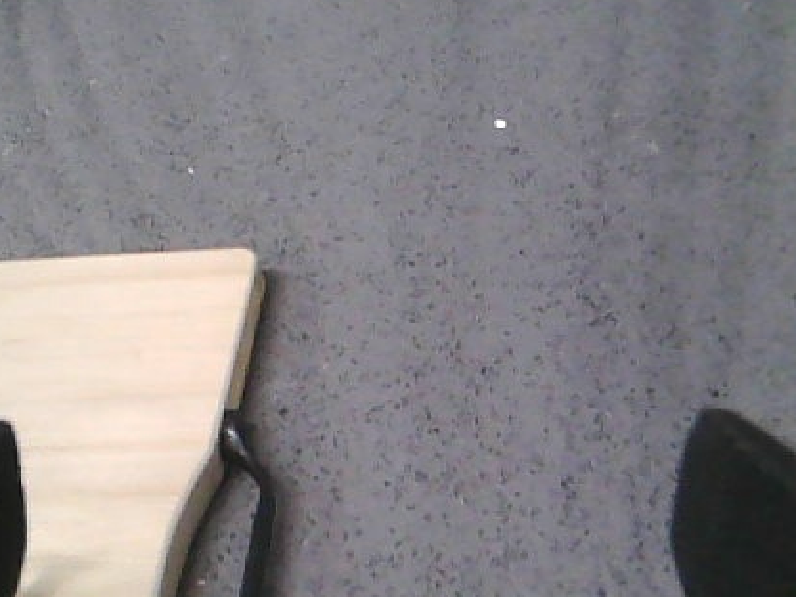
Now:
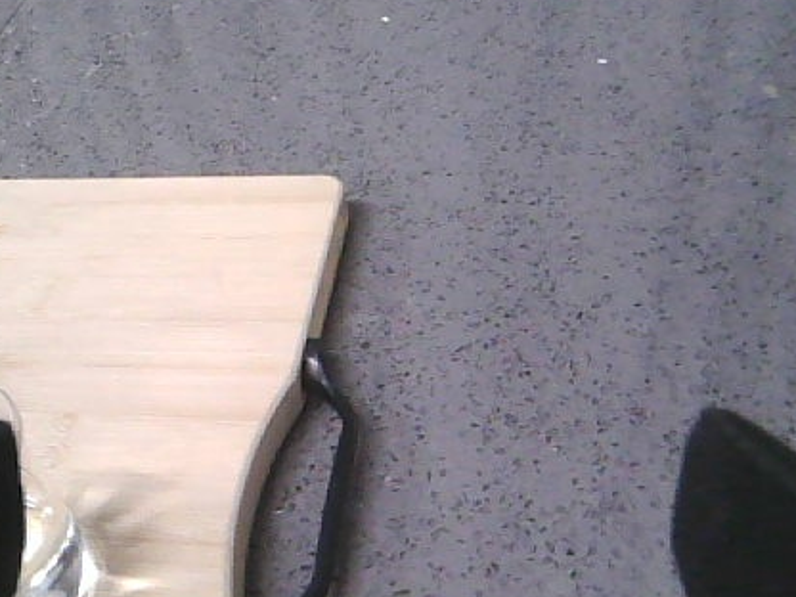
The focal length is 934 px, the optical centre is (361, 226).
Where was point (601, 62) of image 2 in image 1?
[500, 124]
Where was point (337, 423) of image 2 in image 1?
[256, 491]
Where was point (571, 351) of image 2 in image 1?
[476, 406]
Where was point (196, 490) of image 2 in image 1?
[118, 568]
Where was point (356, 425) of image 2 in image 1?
[275, 492]
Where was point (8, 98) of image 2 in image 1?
out of view
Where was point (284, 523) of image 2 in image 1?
[206, 593]
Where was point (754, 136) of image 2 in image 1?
[639, 191]
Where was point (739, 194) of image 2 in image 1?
[626, 247]
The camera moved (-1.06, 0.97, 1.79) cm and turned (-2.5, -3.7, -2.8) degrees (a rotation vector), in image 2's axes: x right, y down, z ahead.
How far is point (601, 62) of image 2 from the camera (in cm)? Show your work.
Match in image 1: (500, 124)
Lens distortion: small
With the camera's turn undone = (500, 124) rotated by (2.5, 3.7, 2.8) degrees = (569, 90)
Parallax in x = 569 - 601 = -32 px
Pixels from centre = 569 - 361 = 208 px
Depth = (focal length * move right - pixels from centre * move ahead) / parallax = (934 * (-1.06) - 208 * 1.79) / (-32) = (-990.04 - 372.32) / (-32) = -1362.36 / (-32) = 42.6 cm
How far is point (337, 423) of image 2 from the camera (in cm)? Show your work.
Match in image 1: (256, 491)
Lens distortion: small
With the camera's turn undone = (256, 491) rotated by (2.5, 3.7, 2.8) degrees = (306, 442)
Parallax in x = 306 - 337 = -31 px
Pixels from centre = 306 - 361 = -55 px
Depth = (focal length * move right - pixels from centre * move ahead) / parallax = (934 * (-1.06) - (-55) * 1.79) / (-31) = (-990.04 - (-98.45)) / (-31) = -891.59 / (-31) = 28.8 cm
